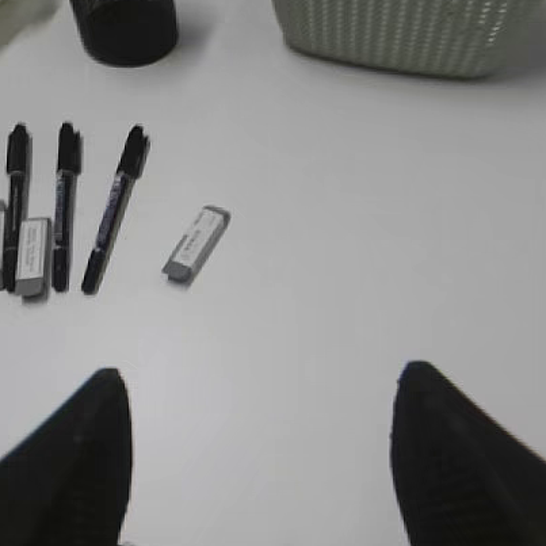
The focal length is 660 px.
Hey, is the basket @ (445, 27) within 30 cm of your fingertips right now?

No.

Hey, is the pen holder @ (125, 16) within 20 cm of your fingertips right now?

No.

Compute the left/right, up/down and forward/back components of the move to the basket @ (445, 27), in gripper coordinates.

13.0 cm to the right, 4.1 cm up, 38.1 cm forward.

